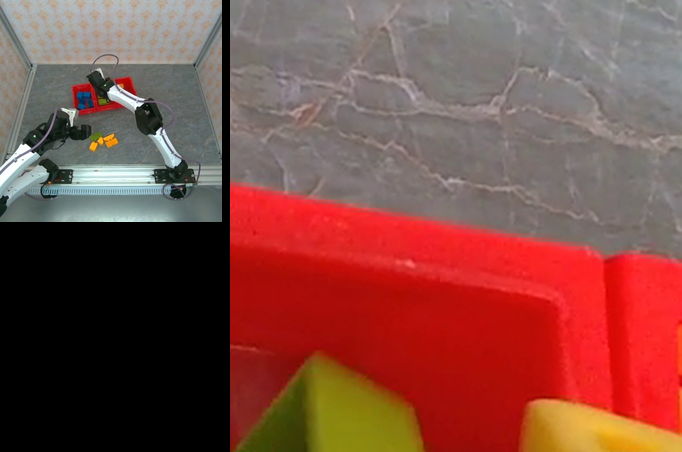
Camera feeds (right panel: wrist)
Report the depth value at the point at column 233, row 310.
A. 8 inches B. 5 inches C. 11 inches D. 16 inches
B
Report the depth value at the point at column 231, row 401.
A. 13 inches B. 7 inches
B
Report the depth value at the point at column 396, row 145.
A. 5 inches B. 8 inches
B
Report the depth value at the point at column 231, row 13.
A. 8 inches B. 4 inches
A
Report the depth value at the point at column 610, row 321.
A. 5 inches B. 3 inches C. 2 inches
A
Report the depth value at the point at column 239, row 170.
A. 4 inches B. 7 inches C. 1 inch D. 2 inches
B
